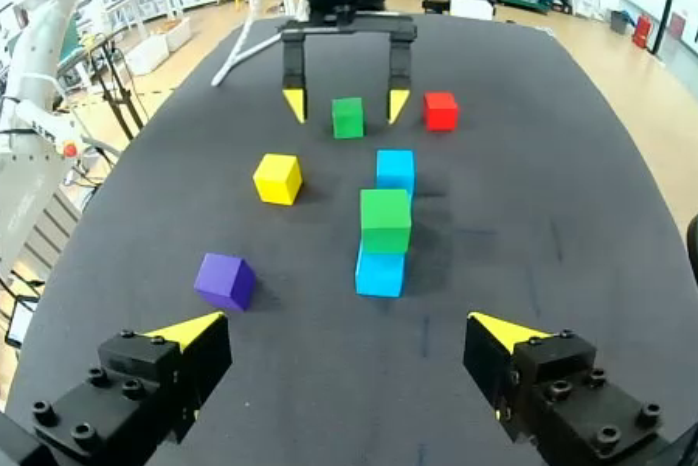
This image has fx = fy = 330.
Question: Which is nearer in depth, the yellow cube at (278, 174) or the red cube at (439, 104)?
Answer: The yellow cube is in front.

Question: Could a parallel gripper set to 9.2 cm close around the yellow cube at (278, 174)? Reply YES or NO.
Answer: YES

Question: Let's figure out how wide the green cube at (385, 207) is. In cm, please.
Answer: About 2.8 cm across.

